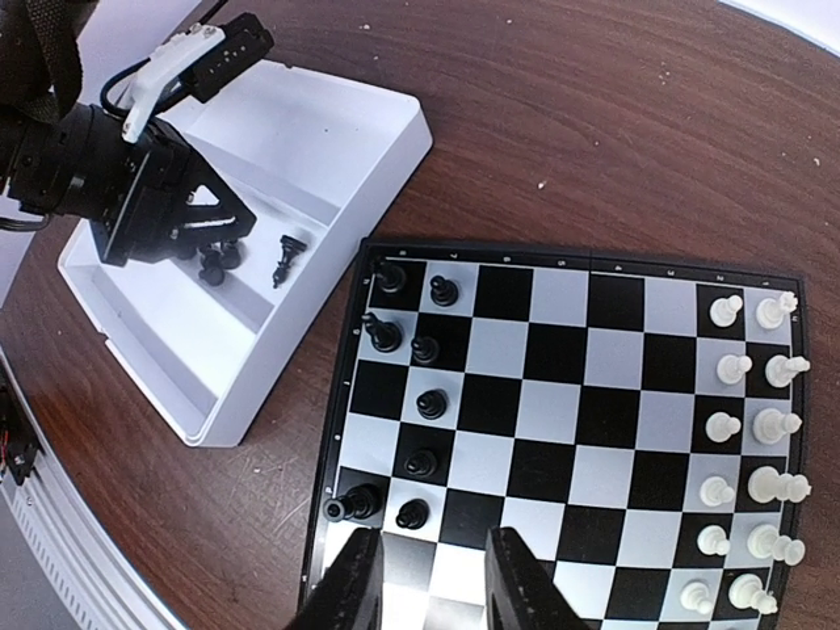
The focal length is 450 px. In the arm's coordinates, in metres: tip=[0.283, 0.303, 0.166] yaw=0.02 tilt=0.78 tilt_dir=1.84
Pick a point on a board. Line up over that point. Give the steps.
Board: pixel (575, 364)
Where the gripper would land: (497, 498)
Offset right in the picture ≈ 0.045 m
Offset up in the picture ≈ 0.068 m
Picture right, in the arm's axes = (cos(yaw), sin(yaw)) = (cos(0.02), sin(0.02)) = (1.000, 0.020)
Picture up, in the arm's axes = (-sin(yaw), cos(yaw)) = (-0.020, 1.000)
Move = offset right · picture right + offset up · picture up = 0.045 · (1.000, 0.020) + 0.068 · (-0.020, 1.000) = (0.044, 0.069) m
Goal = tip + move = (0.283, 0.303) + (0.044, 0.069) = (0.327, 0.372) m
Distance to move = √(0.044² + 0.069²) = 0.082 m
Lined up already (within 0.02 m)? 0.082 ≥ 0.02, so no
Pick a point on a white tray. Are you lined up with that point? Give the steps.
White tray: pixel (319, 150)
Where the gripper would land: (497, 498)
Offset right in the picture ≈ -0.121 m
Offset up in the picture ≈ 0.251 m
Picture right, in the arm's axes = (cos(yaw), sin(yaw)) = (cos(0.02), sin(0.02)) = (1.000, 0.020)
Picture up, in the arm's axes = (-sin(yaw), cos(yaw)) = (-0.020, 1.000)
Move = offset right · picture right + offset up · picture up = -0.121 · (1.000, 0.020) + 0.251 · (-0.020, 1.000) = (-0.126, 0.249) m
Goal = tip + move = (0.283, 0.303) + (-0.126, 0.249) = (0.157, 0.552) m
Distance to move = √((-0.126)² + 0.249²) = 0.279 m
Lined up (within 0.02 m)? 0.279 ≥ 0.02, so no
